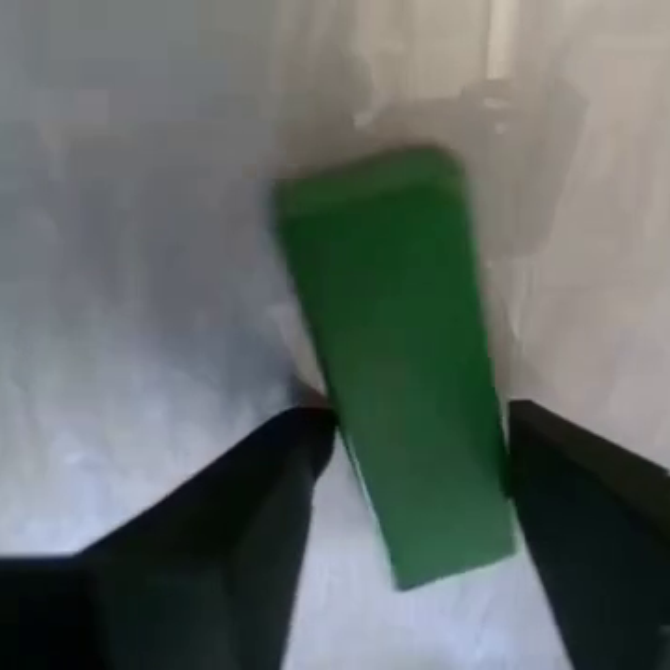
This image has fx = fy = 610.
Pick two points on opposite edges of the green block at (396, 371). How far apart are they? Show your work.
Real span ≈ 2.4 cm
Endpoints: (329, 390), (487, 347)
Apparent span = √((487 − 329)² + (390 − 347)²) = 164 px
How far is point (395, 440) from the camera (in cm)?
9.4
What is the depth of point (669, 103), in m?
0.088
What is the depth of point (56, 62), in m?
0.073
